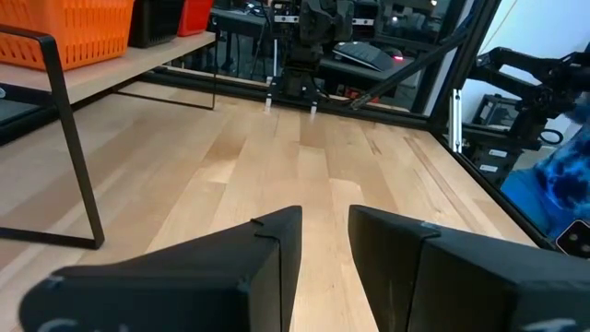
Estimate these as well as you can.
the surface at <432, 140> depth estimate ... 66.3 centimetres
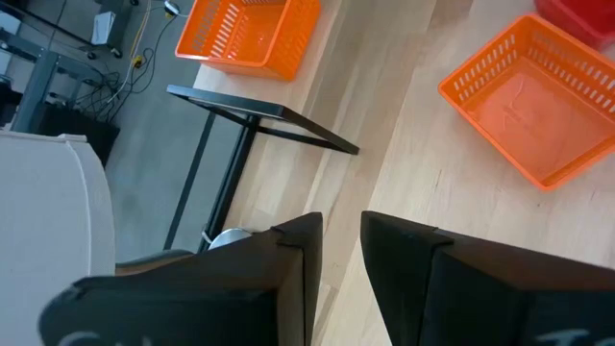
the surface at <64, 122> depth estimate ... 225.9 centimetres
